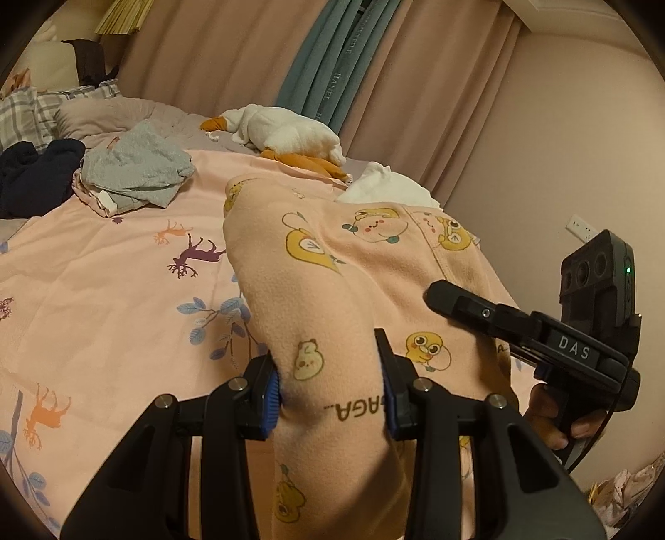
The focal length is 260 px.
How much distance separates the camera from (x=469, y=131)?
137.2 cm

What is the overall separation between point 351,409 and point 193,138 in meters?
0.981

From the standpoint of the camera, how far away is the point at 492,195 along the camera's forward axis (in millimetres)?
1328

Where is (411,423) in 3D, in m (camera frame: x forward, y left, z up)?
(0.066, -0.024, -0.046)

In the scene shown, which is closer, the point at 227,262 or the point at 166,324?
the point at 166,324

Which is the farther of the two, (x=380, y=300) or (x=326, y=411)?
(x=380, y=300)

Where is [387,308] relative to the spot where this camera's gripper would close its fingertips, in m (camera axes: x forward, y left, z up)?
(0.011, -0.031, 0.014)

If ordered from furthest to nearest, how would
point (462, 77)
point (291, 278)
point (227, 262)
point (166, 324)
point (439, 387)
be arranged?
point (462, 77)
point (227, 262)
point (166, 324)
point (291, 278)
point (439, 387)

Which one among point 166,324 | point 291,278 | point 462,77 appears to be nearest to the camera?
point 291,278

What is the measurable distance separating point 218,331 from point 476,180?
5.726 feet

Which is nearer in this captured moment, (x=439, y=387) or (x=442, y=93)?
(x=439, y=387)

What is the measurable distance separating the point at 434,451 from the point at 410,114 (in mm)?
1617

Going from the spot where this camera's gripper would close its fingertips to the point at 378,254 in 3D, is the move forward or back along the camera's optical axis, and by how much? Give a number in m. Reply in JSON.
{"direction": "forward", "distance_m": 0.030}

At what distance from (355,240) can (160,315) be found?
0.253 metres

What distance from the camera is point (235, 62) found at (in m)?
0.910

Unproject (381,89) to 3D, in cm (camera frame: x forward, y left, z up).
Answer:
(114.6, -26.8, 101.8)

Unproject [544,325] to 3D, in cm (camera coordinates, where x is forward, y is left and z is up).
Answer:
(8.9, -10.0, -2.5)

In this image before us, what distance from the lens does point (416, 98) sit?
47.32 inches

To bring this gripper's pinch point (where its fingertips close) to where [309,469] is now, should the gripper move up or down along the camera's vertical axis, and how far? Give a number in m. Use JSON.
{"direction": "down", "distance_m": 0.036}

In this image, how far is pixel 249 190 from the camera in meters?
0.146

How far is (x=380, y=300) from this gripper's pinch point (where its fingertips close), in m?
0.035

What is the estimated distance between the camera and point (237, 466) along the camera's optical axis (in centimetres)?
4.4

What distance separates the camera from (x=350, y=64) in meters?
1.013

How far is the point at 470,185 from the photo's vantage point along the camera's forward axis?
1.500 meters

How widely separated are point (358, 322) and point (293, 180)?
24.27 inches

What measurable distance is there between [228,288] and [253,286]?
0.871 feet

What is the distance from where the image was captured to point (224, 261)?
391 mm
